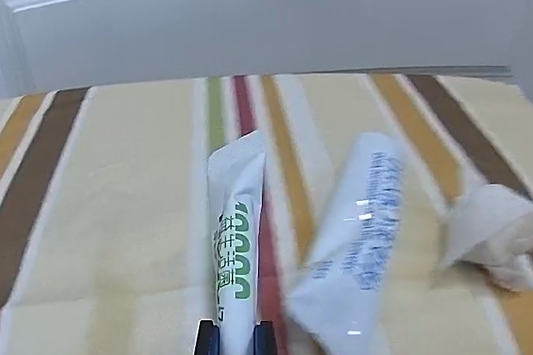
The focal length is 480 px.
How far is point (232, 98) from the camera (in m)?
0.34
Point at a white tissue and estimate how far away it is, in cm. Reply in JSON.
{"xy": [496, 227], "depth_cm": 18.2}
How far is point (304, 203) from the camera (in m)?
0.25
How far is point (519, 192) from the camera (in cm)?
24.8
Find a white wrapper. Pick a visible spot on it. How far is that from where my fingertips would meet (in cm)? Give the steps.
Where the fingertips would meet: pixel (237, 343), depth ≈ 13.1 cm
White wrapper: pixel (333, 301), depth ≈ 16.9 cm
Ahead = object depth - fingertip depth = 16.9 - 13.1 = 3.8 cm
Right of the fingertips ≈ 3.5 cm
Down from the fingertips ≈ -0.5 cm
Distance = √(ahead² + right² + down²) = √(3.8² + 3.5² + (-0.5)²) = 5.2 cm
